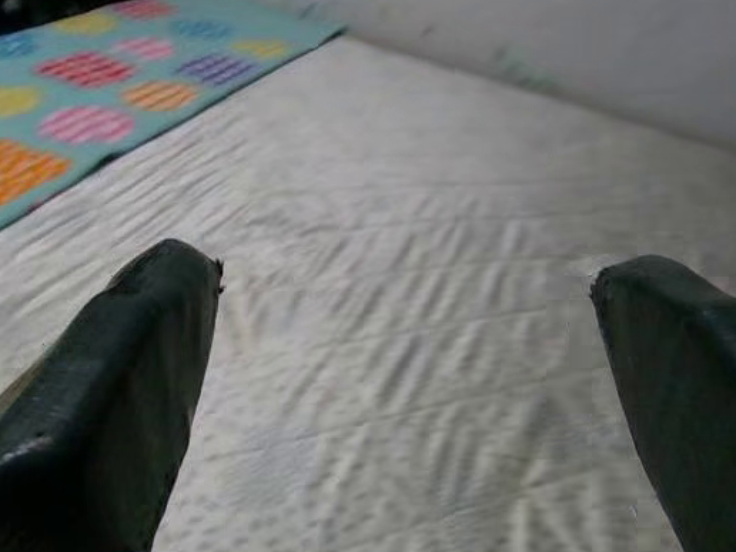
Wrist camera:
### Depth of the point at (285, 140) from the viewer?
Around 90.3 cm

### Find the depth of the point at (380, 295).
Around 64.8 cm

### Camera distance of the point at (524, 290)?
Around 70.8 cm

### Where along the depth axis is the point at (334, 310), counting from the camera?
Around 61.8 cm

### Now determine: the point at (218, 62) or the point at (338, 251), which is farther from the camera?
The point at (218, 62)

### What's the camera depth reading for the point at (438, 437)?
Around 51.4 cm

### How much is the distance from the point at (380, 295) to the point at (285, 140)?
Around 37.4 cm

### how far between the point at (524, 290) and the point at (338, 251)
Around 22.9 cm

